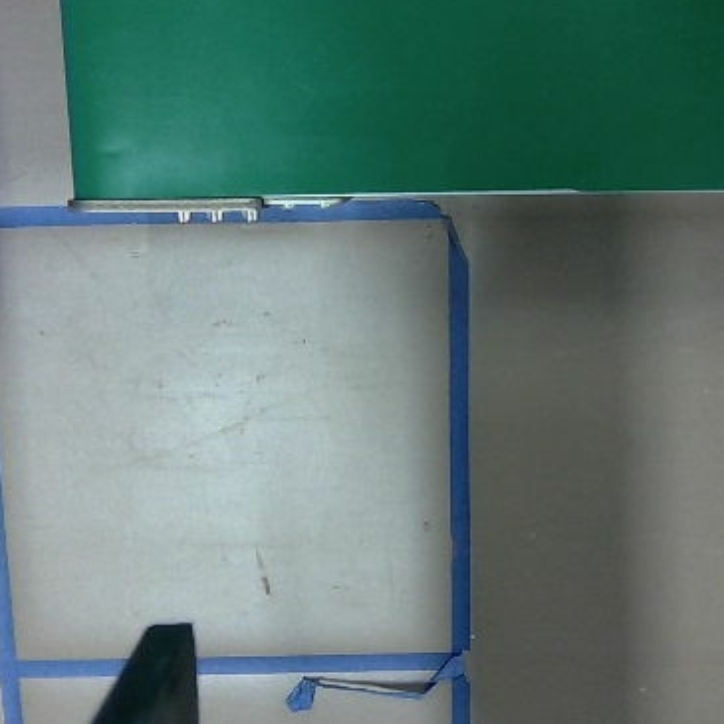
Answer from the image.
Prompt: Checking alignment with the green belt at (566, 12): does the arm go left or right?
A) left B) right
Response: B)

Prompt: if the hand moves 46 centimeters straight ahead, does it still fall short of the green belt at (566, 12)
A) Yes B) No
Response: B)

